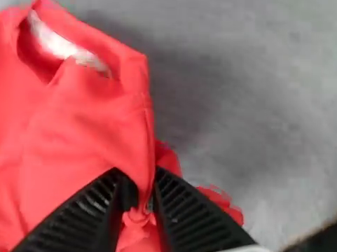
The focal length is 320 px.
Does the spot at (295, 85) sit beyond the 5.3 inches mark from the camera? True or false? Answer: true
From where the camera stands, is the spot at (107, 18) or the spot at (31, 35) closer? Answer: The spot at (31, 35).
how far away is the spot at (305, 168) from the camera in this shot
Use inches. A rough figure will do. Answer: Somewhere near 10 inches.
